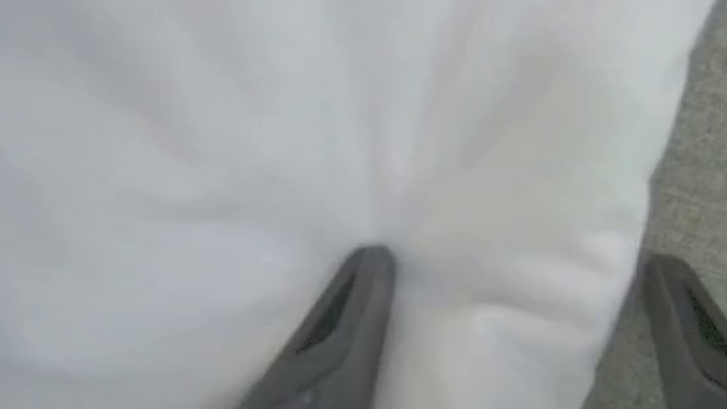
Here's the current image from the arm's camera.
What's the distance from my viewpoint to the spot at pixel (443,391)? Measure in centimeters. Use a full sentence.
The spot at pixel (443,391) sits 9.1 centimeters from the camera.
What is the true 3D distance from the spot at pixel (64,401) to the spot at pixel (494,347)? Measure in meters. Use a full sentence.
The spot at pixel (64,401) and the spot at pixel (494,347) sit about 0.066 meters from each other.
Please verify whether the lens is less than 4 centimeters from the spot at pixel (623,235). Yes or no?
No
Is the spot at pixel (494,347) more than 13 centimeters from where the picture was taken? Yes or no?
No
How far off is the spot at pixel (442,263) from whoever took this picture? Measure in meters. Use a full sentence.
The distance between the lens and the spot at pixel (442,263) is 0.095 meters.
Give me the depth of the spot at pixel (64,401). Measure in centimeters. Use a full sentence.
The camera sees the spot at pixel (64,401) at a depth of 10.7 centimeters.
